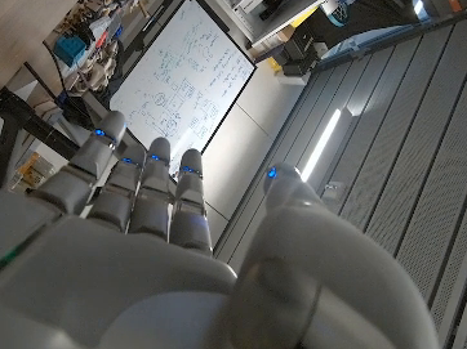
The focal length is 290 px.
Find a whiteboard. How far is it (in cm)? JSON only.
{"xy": [161, 112], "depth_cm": 229.0}
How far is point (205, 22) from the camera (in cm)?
237.8
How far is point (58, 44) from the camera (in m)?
0.710
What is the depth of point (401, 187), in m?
1.591
